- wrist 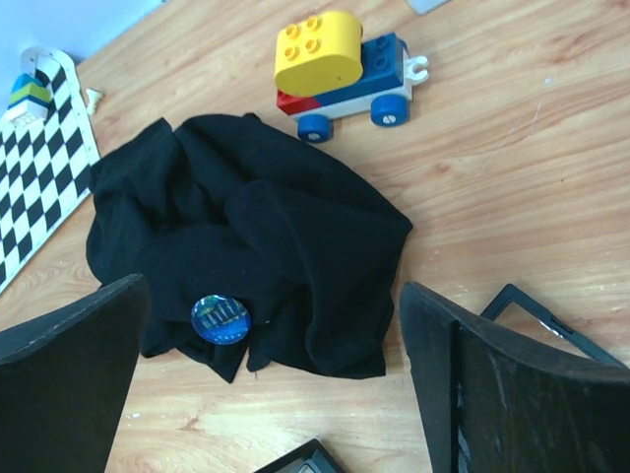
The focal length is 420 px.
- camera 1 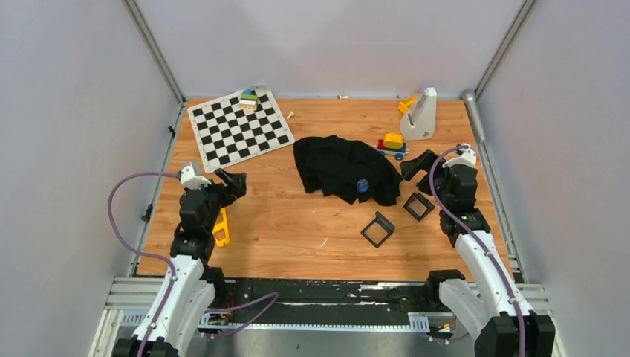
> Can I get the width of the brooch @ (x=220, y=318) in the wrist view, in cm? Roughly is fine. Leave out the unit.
4
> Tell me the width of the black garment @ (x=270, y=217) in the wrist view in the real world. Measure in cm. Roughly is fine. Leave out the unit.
20
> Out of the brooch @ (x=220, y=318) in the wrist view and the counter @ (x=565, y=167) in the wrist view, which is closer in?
counter
